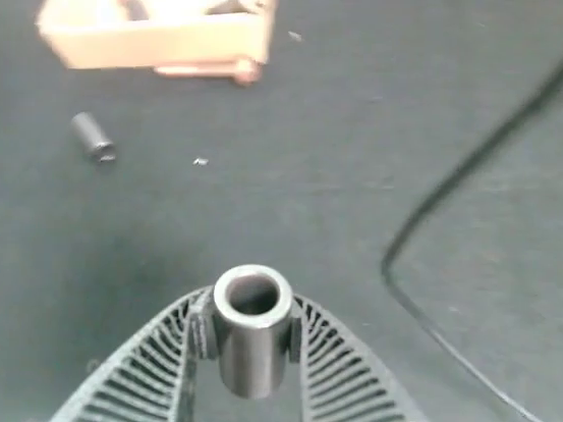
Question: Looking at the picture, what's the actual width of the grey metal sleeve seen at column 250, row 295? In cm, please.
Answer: 1.8 centimetres.

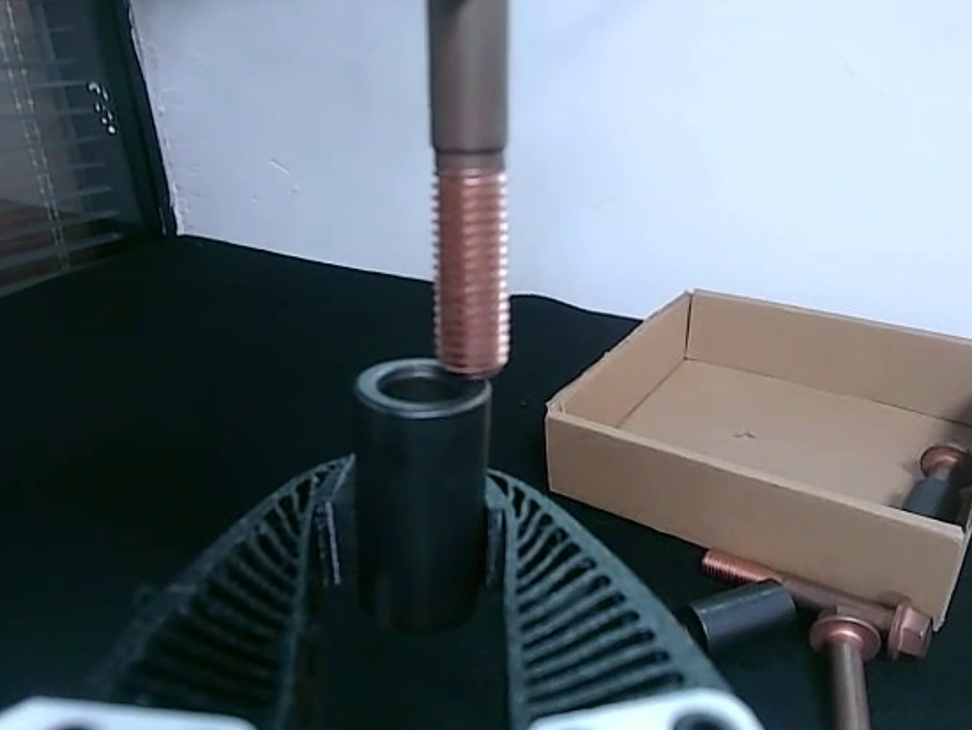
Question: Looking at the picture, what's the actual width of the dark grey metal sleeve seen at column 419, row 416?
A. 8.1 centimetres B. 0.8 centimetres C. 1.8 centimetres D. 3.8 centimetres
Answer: C. 1.8 centimetres

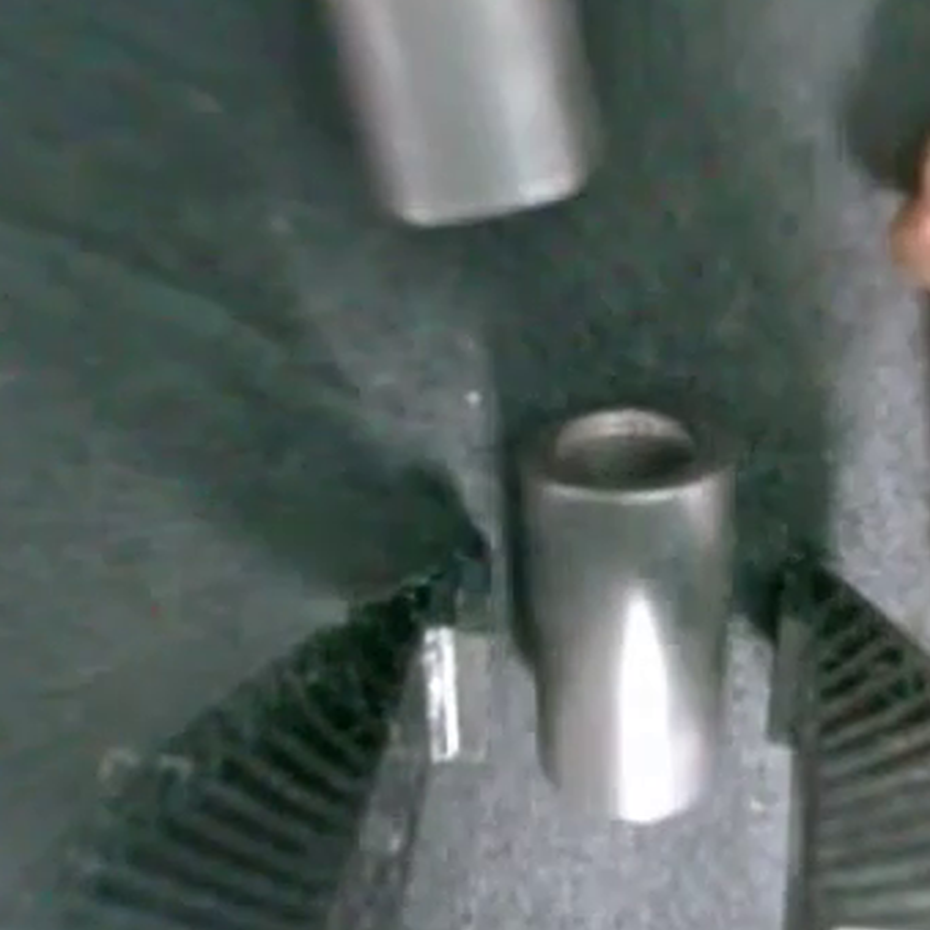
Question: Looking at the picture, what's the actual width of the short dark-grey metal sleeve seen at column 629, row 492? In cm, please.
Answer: 1.8 centimetres.

